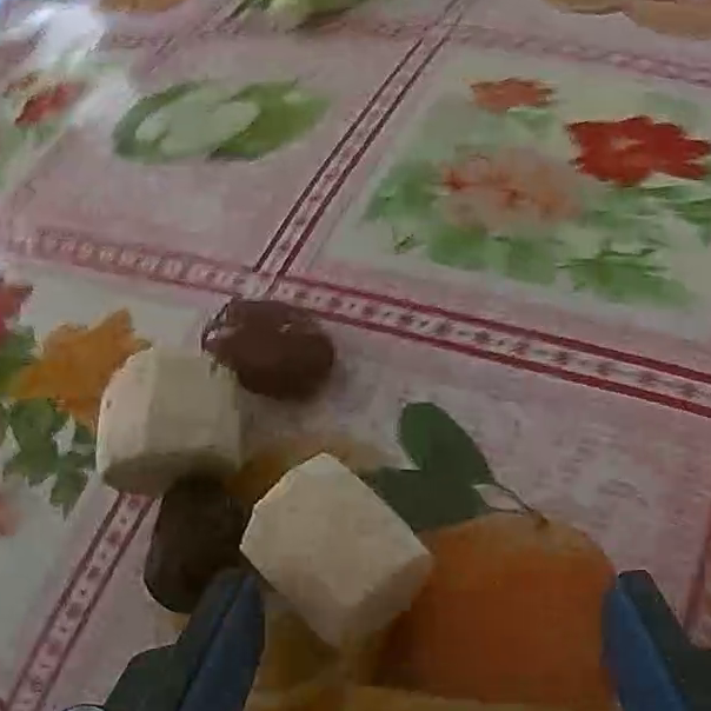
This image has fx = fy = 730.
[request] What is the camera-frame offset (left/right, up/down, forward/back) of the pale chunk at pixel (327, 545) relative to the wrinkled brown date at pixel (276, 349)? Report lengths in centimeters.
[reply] 1.5 cm right, 3.4 cm down, 3.2 cm back
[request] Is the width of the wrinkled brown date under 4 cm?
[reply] yes
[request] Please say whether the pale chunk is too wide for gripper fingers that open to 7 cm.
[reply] no
